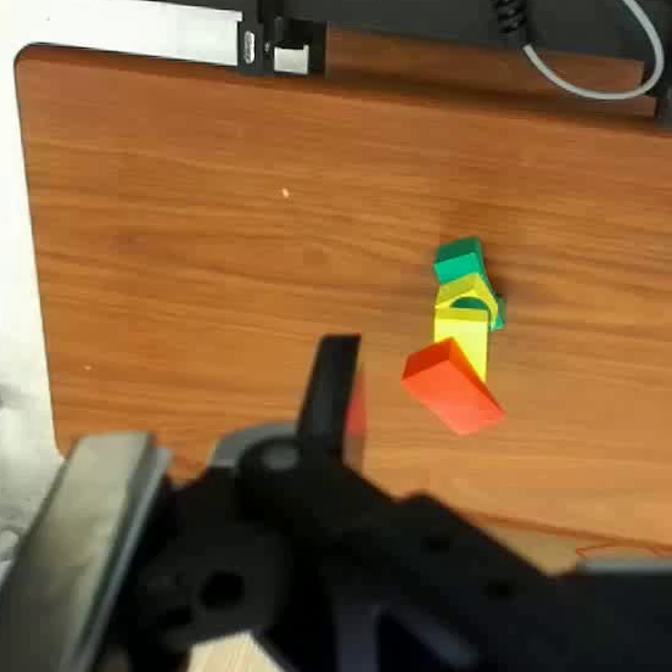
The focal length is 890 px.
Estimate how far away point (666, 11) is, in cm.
53.7
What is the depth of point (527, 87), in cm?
60.1
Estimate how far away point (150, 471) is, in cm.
10.8
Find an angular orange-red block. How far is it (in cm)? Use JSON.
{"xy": [440, 378], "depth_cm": 47.4}
